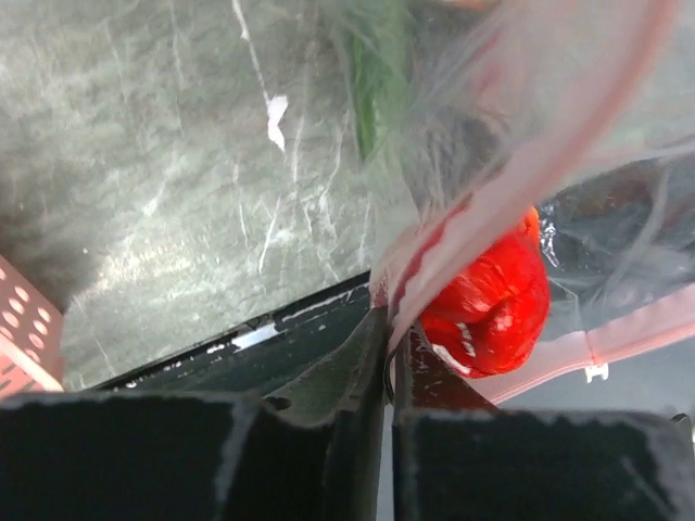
[request] What is the depth gap between the gripper fingertips and the pink slotted basket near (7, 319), along the approach direction only? Report lengths in inches.
[reply] about 1.0 inches
[request] Does the pink slotted basket lie left or right of the jaws?
[reply] left
